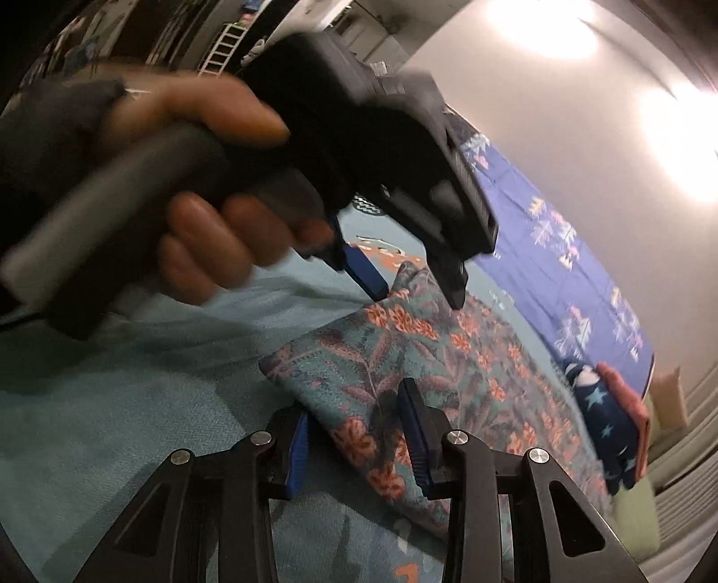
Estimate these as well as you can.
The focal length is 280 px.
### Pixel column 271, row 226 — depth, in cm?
8.5 cm

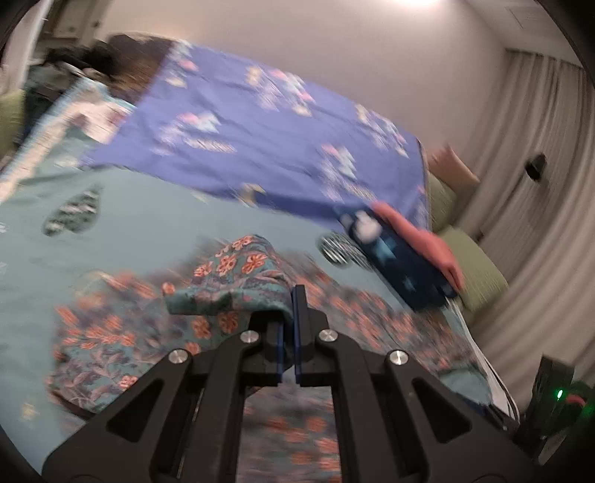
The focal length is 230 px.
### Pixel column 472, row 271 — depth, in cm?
91.5 cm

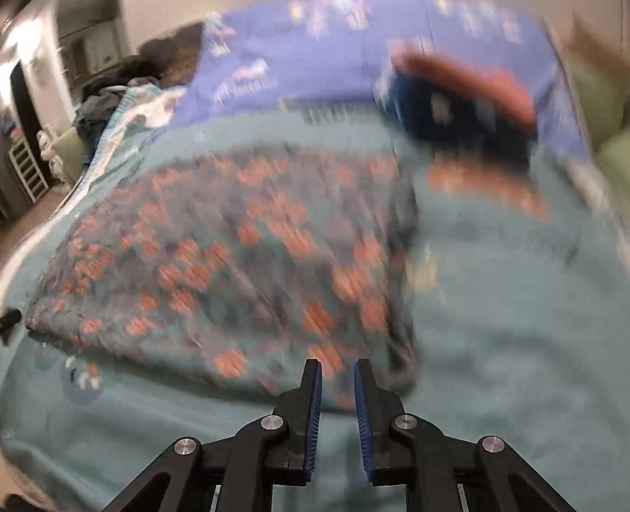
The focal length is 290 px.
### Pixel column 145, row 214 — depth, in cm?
27.1 cm

